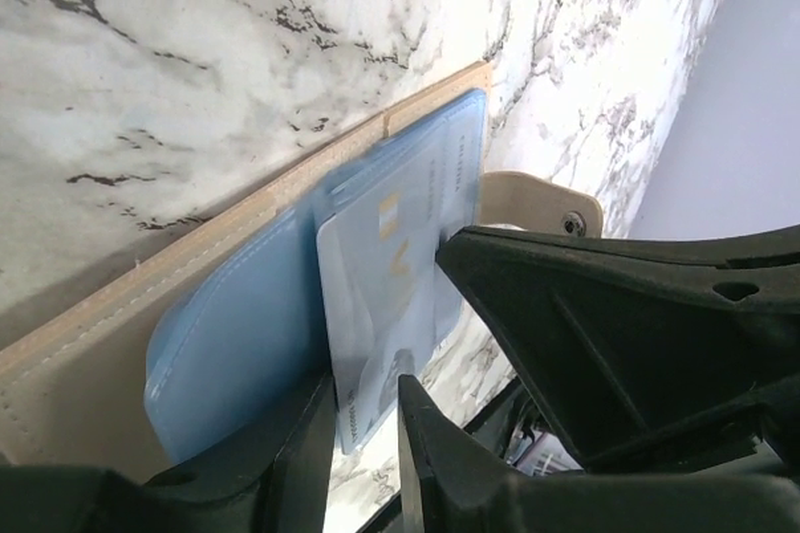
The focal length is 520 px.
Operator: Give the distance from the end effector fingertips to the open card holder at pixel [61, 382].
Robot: The open card holder at pixel [61, 382] is 82 millimeters away.
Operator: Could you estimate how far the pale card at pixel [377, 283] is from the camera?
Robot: Roughly 141 millimeters.
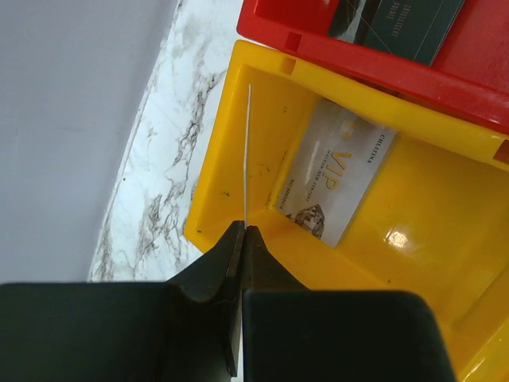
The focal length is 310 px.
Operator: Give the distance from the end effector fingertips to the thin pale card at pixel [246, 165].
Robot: The thin pale card at pixel [246, 165] is 56 millimeters away.
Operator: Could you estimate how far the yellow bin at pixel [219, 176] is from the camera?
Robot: Roughly 182 millimeters.
